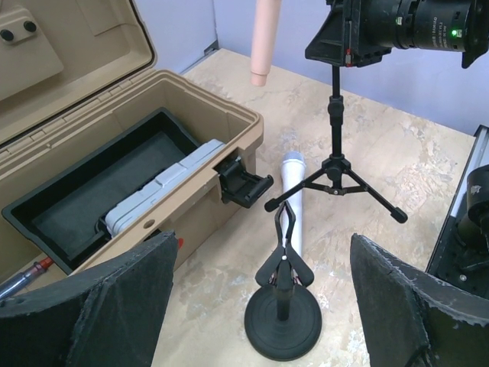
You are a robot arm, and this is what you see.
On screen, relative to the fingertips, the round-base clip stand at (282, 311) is lower.
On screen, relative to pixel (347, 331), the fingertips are higher.
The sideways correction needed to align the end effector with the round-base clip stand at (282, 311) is 0.9 centimetres right.
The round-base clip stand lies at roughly 42.7 centimetres from the camera.
